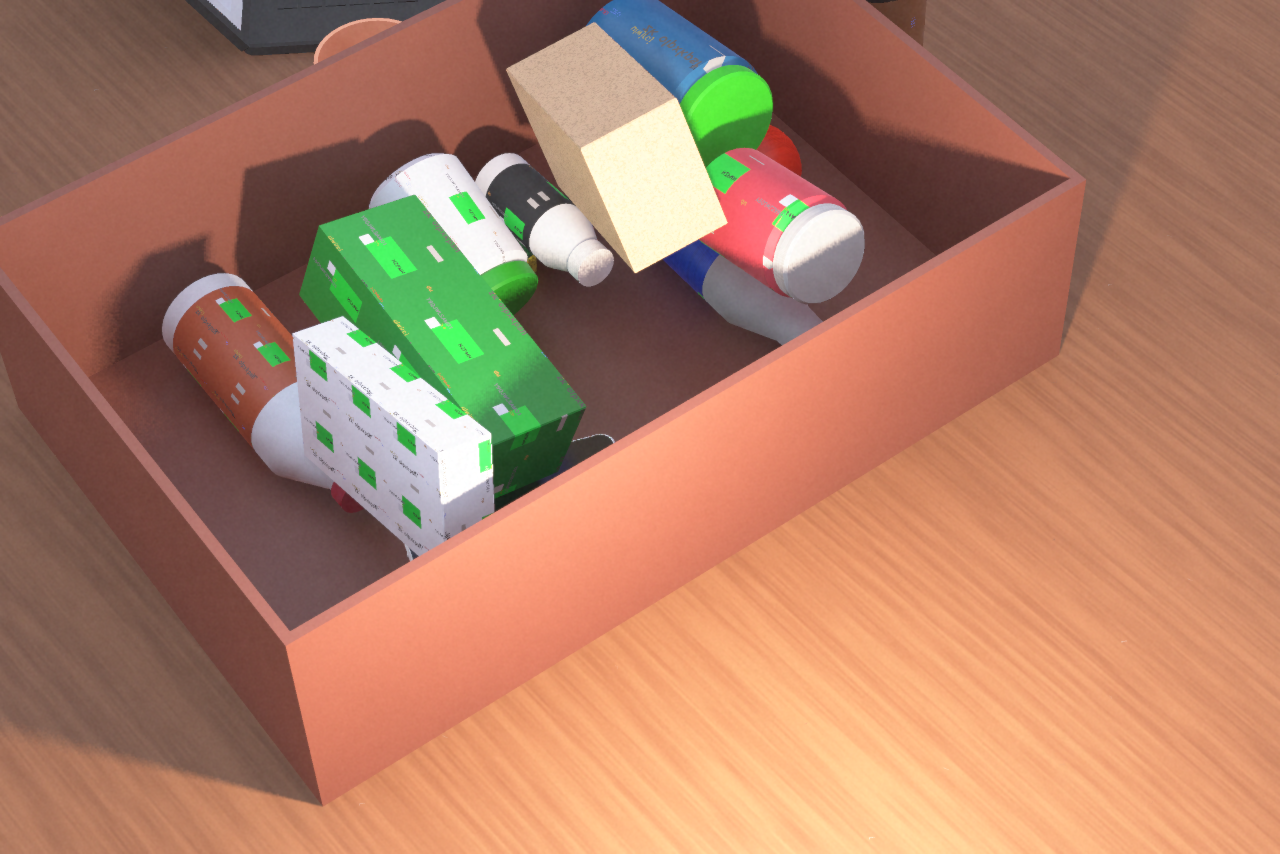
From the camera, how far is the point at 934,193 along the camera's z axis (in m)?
1.761

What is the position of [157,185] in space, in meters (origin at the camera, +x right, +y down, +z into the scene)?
(-0.321, -0.161, 1.671)

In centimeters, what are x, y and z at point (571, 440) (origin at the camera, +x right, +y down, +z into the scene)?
(-4.4, 0.9, 162.6)

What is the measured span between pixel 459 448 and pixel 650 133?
257 millimetres

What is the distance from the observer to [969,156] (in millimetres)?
1700

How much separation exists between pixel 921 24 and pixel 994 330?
26.4 cm

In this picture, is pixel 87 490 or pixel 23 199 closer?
pixel 87 490

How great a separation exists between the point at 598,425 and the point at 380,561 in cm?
18.1

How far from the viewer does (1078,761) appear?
1.530 m

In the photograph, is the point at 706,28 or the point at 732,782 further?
the point at 706,28

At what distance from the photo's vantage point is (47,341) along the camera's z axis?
154.3 cm

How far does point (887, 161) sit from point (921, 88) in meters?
0.095

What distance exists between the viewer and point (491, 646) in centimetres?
152.5

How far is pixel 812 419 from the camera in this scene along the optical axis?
1589mm

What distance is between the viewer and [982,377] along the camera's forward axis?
1.693 meters

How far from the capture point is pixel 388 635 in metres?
1.448

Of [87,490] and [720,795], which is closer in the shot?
[720,795]

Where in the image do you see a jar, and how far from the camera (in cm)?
(783, 228), 162.3 cm
